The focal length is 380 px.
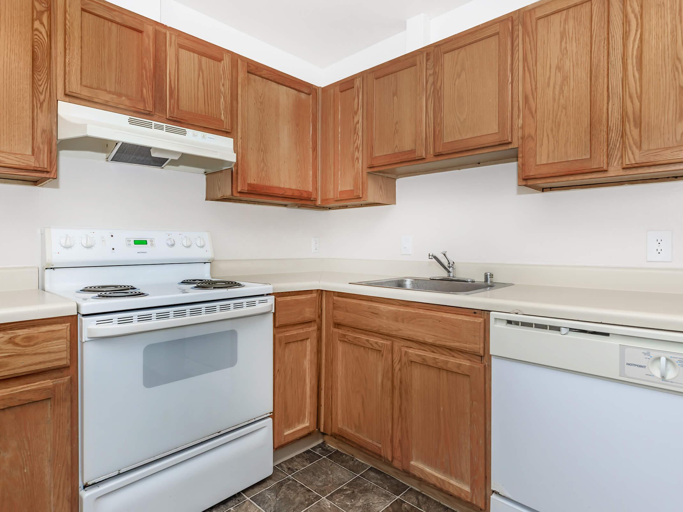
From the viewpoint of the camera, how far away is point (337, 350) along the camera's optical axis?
2023mm

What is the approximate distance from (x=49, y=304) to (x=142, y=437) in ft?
1.86

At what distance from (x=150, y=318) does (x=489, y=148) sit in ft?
5.22

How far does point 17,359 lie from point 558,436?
1733 millimetres

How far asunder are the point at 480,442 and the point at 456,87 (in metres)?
1.57

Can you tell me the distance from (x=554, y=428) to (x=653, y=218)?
0.97 metres

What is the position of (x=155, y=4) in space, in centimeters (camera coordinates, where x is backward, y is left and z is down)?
(-203, 99, -133)

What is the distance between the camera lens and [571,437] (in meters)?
1.25

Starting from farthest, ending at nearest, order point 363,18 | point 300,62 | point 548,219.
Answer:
point 300,62 → point 363,18 → point 548,219

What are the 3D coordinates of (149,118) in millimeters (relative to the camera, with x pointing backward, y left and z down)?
(-1753, 881, -630)

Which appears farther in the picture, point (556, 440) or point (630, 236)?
point (630, 236)

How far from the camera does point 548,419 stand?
1304 millimetres

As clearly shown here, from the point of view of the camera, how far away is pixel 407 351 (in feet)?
5.59

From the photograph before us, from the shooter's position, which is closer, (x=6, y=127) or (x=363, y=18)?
(x=6, y=127)

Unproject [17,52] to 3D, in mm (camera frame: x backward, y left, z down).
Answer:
(-1408, 1196, -751)

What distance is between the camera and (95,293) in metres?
1.50

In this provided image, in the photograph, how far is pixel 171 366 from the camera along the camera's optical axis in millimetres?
1469

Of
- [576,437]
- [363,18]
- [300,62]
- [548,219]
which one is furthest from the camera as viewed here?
[300,62]

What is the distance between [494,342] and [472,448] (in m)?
0.44

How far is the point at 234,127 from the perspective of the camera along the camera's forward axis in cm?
205

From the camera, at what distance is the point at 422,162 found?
2.01 m

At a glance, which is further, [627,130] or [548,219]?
[548,219]

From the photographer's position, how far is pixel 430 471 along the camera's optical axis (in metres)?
1.64
